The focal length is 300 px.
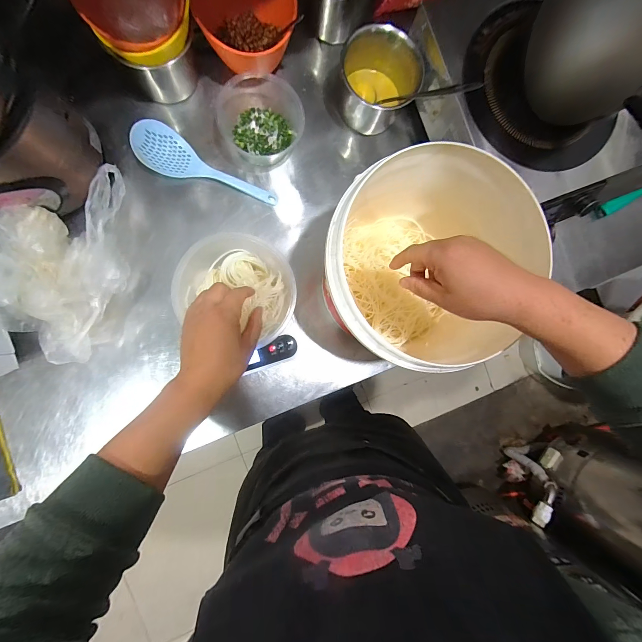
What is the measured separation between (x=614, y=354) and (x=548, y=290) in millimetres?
72

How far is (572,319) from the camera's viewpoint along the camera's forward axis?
10.36 inches

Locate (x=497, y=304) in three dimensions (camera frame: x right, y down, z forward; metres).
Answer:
(0.165, -0.016, 0.283)

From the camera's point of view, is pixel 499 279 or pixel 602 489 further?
pixel 602 489

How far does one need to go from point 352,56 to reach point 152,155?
38.7cm

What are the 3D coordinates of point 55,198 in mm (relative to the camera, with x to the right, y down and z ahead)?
(-386, -178, 441)

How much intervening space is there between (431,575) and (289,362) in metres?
0.394

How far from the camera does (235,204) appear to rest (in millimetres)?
552

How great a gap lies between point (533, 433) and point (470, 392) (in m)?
0.396

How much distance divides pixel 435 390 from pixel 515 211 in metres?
1.144

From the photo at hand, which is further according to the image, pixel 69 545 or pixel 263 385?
pixel 263 385

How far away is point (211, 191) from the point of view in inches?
21.66

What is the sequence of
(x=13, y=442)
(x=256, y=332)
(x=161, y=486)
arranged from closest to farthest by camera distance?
(x=161, y=486)
(x=256, y=332)
(x=13, y=442)

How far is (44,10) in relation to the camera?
41.3 cm

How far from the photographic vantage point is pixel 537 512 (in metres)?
1.154

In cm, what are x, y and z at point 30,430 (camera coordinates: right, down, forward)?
(-47.6, 17.9, 49.6)

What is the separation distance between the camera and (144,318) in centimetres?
53.5

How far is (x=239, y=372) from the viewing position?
0.348 m

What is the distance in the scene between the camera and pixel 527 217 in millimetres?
375

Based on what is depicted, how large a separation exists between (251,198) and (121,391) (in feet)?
1.338

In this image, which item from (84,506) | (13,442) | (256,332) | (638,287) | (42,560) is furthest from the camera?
(638,287)

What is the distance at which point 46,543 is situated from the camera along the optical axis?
22.7 centimetres

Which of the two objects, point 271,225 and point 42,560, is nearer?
point 42,560
